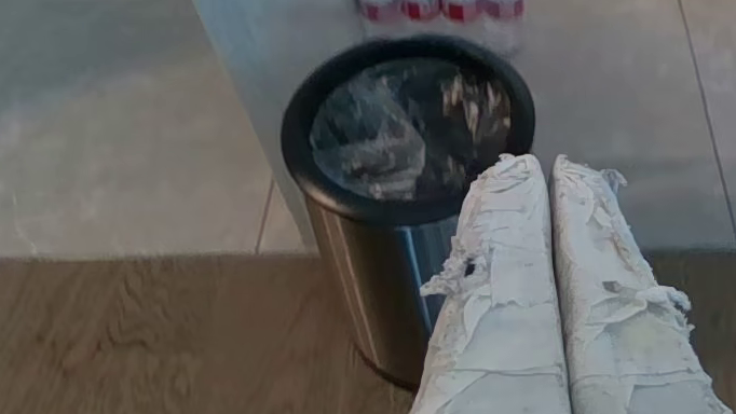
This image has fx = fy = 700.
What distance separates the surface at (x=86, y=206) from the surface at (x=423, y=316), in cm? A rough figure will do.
approx 59 centimeters
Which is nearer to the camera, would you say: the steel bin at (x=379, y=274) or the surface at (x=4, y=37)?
The nearer one is the steel bin at (x=379, y=274).
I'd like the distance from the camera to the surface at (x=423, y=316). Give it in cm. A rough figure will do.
65 centimeters from the camera.
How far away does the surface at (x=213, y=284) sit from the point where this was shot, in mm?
Somewhere near 923 millimeters.
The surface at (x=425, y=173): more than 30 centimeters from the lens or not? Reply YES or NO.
YES
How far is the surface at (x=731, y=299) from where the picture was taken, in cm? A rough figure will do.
Roughly 78 centimeters.
